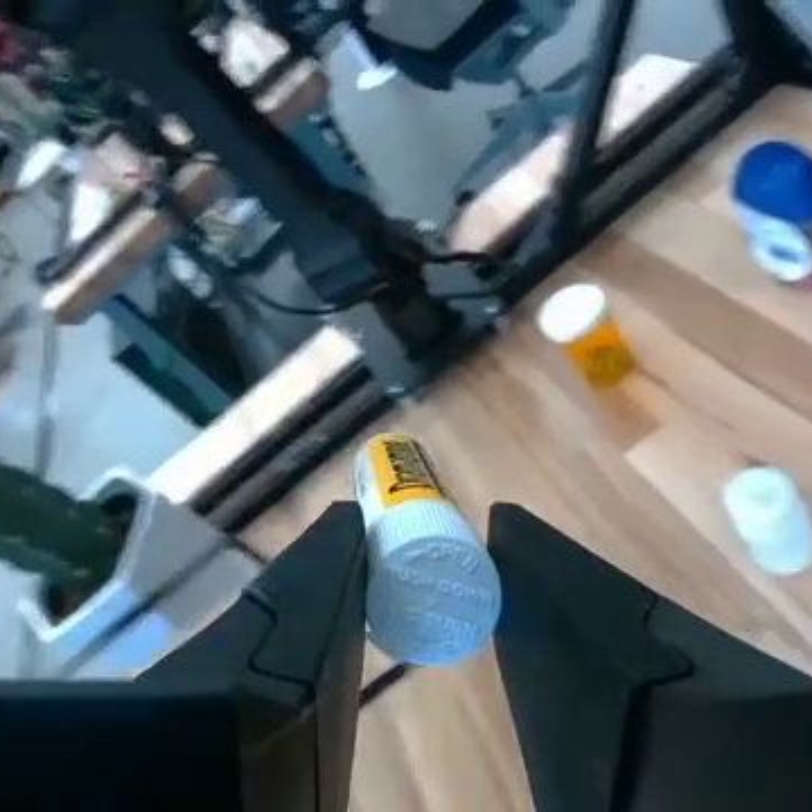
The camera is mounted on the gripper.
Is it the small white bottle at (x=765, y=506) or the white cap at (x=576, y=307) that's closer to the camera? I'd say the small white bottle.
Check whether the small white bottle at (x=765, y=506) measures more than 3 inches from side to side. no
